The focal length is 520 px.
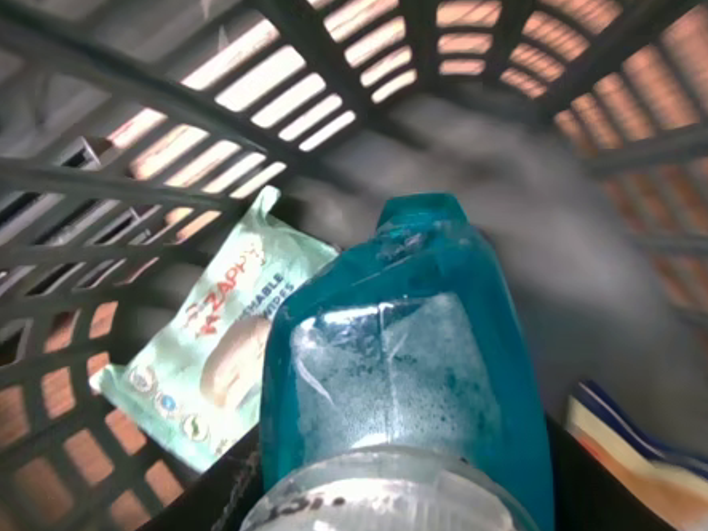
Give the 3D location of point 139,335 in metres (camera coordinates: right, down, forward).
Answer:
(-0.097, 0.032, 0.245)

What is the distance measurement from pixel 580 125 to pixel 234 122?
12.3 centimetres

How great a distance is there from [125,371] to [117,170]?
0.120m

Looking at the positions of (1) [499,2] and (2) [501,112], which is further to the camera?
(2) [501,112]

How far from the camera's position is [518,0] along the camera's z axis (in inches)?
5.56

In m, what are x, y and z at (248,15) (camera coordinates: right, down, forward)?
(-0.023, -0.054, 0.114)

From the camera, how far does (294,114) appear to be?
17.7 cm

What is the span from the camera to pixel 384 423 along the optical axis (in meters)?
0.076

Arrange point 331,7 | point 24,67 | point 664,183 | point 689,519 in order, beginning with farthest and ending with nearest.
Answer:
1. point 689,519
2. point 664,183
3. point 331,7
4. point 24,67

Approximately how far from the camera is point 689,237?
0.162m

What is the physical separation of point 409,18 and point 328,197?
10.0 centimetres

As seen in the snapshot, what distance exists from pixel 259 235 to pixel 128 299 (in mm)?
73

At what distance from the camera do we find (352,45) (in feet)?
0.502

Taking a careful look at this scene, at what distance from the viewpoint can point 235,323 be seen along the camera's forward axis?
0.720 feet

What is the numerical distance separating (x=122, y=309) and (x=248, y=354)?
67 millimetres

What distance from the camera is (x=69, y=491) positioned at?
207 mm

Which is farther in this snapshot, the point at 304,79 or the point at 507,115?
the point at 507,115

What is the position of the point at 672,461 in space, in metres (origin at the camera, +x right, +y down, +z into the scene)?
(0.140, 0.086, 0.216)

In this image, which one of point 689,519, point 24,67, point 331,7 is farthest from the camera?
point 689,519

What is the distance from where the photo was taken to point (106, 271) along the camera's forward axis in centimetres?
20.9

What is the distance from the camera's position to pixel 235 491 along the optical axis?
86 mm

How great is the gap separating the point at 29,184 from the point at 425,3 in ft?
0.372

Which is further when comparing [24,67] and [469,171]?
[469,171]
